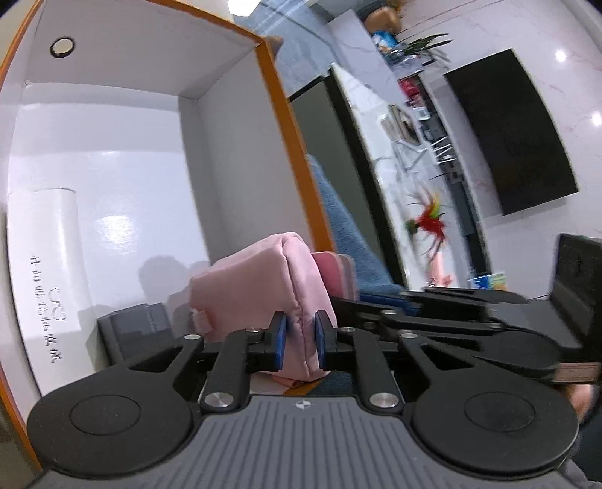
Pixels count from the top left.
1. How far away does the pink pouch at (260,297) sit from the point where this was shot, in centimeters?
It's 15 cm away.
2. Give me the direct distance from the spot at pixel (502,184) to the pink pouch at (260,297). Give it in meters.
I'd say 2.00 m.
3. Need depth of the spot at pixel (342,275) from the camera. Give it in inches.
Depth: 6 in.
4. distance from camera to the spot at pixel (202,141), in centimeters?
The spot at pixel (202,141) sits about 26 cm away.
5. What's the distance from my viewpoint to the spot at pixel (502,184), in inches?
Looks like 59 in.
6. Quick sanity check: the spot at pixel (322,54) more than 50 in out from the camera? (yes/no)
yes
